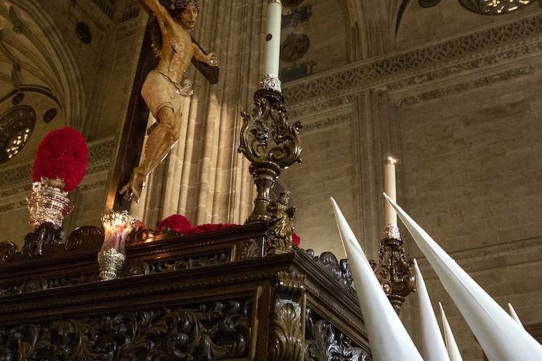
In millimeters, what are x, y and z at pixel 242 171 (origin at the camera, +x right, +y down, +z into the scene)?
(-221, -71, 4920)

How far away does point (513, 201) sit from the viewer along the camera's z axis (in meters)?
8.98

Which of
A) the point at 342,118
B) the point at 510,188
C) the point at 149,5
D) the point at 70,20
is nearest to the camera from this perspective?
the point at 149,5

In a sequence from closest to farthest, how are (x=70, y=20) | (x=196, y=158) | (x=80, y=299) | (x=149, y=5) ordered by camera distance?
1. (x=80, y=299)
2. (x=149, y=5)
3. (x=196, y=158)
4. (x=70, y=20)

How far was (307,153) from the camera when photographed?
10.8 meters

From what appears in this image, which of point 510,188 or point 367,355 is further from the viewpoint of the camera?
point 510,188

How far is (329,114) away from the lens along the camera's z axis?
11.2m

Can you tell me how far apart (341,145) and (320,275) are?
29.4ft

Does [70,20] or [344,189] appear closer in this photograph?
[344,189]

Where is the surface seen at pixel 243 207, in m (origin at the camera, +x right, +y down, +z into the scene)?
(-0.21, 0.20, 4.83)

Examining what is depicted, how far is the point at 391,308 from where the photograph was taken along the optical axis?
5.45 ft

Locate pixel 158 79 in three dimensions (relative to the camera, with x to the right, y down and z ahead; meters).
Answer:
(-0.69, -0.62, 3.90)

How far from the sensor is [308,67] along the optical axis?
39.7 feet

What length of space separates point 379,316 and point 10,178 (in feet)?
47.1

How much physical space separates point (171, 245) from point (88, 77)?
509 inches

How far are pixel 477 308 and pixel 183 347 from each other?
2.52 ft

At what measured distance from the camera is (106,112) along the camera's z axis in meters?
13.9

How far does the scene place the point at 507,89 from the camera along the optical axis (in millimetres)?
9945

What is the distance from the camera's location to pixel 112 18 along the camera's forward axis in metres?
15.5

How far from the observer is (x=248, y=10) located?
6.15 metres

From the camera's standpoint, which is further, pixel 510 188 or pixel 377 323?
pixel 510 188

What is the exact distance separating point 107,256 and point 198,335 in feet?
1.99

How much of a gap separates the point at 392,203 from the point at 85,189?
1109cm
